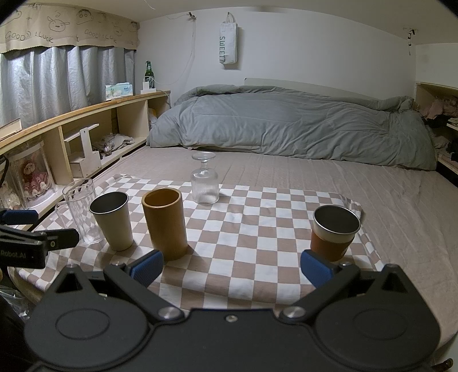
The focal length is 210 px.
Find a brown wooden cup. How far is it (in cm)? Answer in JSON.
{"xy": [164, 238], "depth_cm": 34.7}
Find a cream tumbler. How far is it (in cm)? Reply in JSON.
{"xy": [107, 220], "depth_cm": 33.3}
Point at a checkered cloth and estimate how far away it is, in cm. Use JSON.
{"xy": [247, 240], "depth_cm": 42.4}
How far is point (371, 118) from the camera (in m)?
1.11
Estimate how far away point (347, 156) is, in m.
1.06
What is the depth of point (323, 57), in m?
1.14
